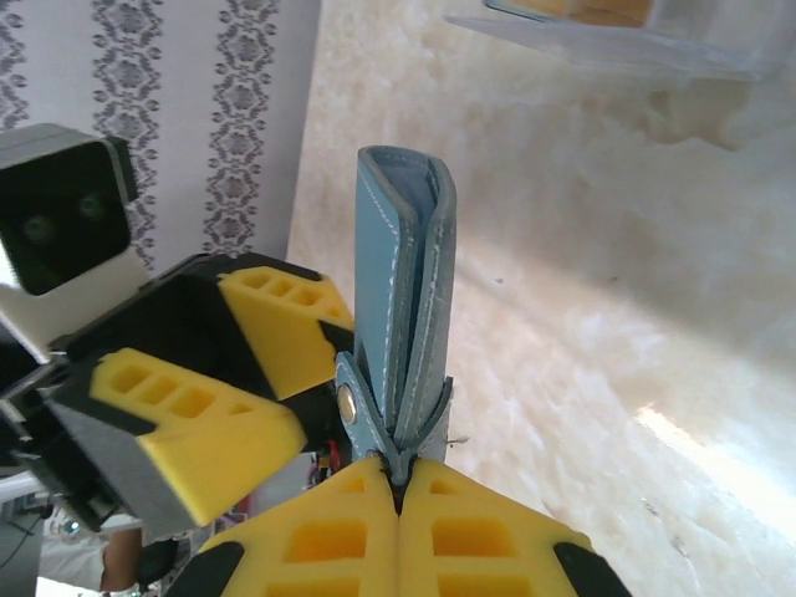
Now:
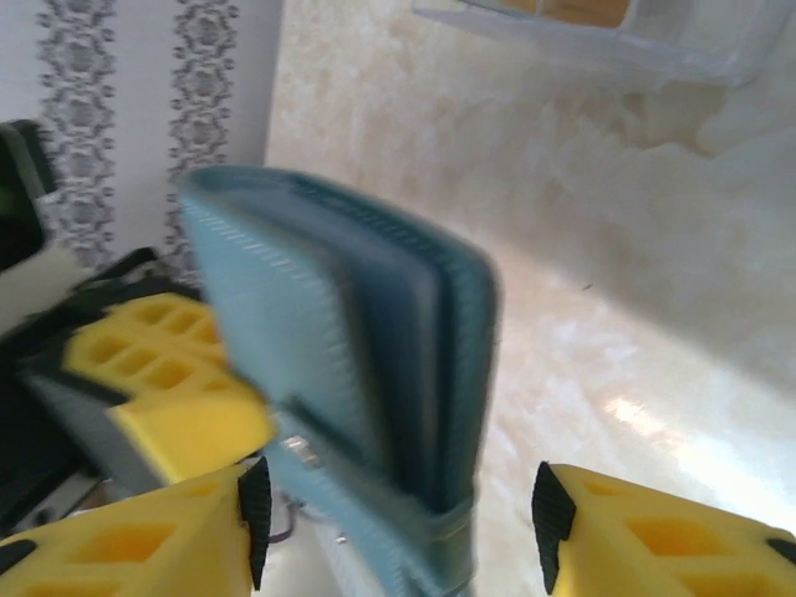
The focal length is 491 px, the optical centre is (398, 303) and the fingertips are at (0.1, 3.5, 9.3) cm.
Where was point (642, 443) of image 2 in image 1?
[667, 431]
